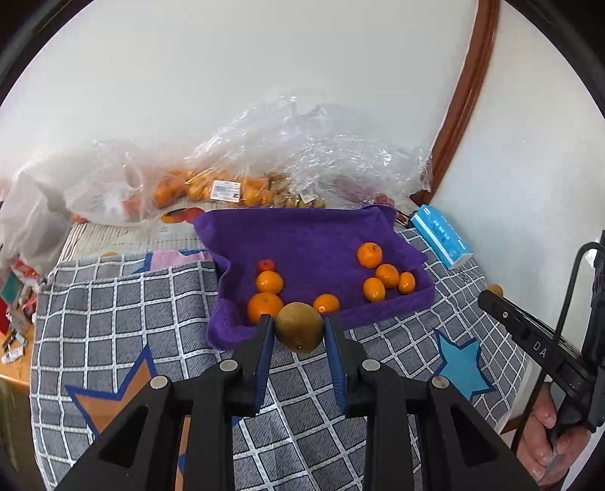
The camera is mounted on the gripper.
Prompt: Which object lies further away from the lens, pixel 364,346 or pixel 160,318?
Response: Pixel 364,346.

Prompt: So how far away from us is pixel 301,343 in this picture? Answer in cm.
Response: 11.4 cm.

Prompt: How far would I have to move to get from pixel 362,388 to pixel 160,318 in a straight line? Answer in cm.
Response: 24.7 cm.

